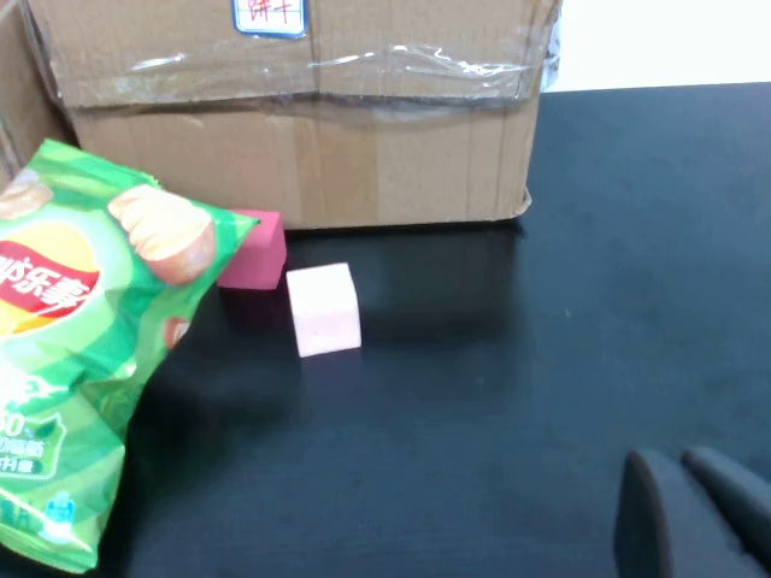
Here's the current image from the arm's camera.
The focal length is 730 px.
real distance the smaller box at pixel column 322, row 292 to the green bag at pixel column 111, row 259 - 11.5 cm
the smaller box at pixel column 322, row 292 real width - 3.5 cm
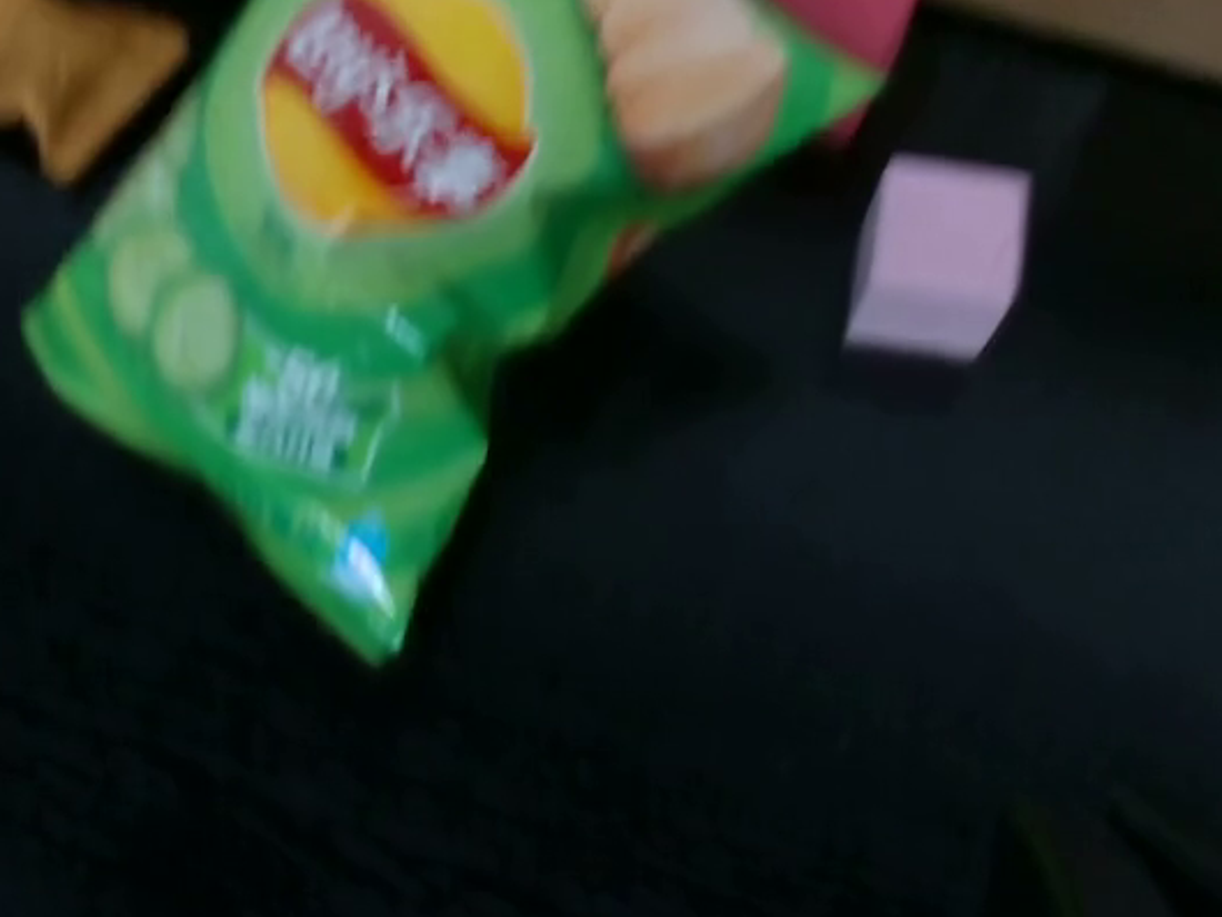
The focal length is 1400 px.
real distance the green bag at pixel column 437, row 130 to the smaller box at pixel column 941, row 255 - 14.0 cm
